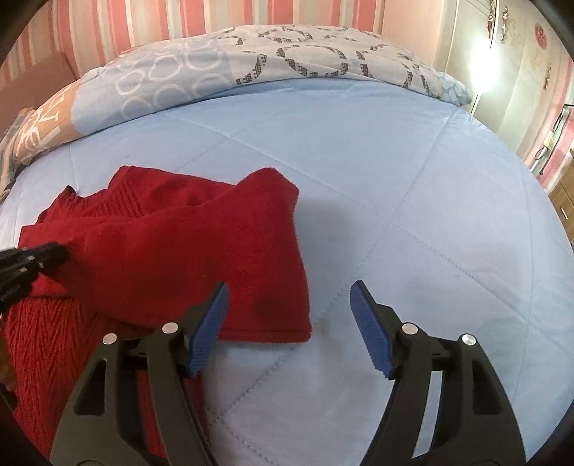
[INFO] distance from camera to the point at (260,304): 5.3 inches
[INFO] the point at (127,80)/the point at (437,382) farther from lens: the point at (127,80)
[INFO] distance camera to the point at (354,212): 8.8 inches
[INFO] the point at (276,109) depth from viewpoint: 14.4 inches
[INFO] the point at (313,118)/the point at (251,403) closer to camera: the point at (251,403)
